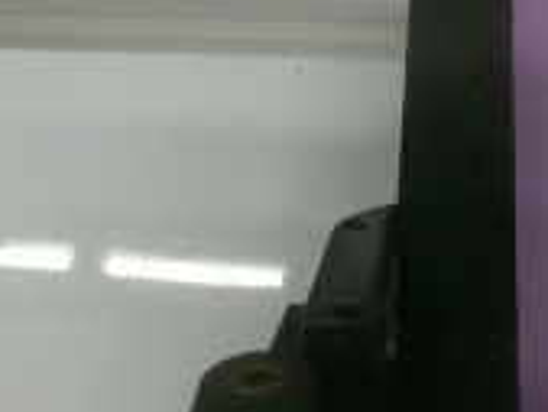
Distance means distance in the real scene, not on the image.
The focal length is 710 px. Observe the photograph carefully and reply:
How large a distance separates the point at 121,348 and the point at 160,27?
0.269 ft

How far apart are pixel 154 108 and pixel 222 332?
59 mm

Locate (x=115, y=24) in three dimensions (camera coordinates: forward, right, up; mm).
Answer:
(190, -38, 45)

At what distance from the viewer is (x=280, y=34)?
0.587 ft

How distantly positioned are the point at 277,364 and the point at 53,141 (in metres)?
0.12

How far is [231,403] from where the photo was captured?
0.07 m

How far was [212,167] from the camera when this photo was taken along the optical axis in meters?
0.17

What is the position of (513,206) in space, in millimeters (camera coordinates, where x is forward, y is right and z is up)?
(88, 31, 0)

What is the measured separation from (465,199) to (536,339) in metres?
0.02

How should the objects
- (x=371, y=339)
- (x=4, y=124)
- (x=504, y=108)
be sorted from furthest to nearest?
(x=4, y=124) → (x=504, y=108) → (x=371, y=339)

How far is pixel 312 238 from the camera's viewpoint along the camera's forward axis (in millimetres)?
153

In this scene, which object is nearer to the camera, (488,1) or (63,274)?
(488,1)

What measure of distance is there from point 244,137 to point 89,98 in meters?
0.04

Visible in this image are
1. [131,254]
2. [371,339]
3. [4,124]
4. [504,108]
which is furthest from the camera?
[4,124]

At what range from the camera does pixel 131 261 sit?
0.16 meters

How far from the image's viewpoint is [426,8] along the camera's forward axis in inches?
4.37

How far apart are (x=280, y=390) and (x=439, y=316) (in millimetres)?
24

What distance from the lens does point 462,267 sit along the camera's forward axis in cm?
8.6

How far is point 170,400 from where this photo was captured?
0.14m

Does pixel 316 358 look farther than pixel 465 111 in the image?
No

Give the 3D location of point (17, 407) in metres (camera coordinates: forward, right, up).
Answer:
(0.150, -0.049, -0.040)

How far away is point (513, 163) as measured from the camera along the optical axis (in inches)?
3.57

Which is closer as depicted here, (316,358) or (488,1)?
(316,358)
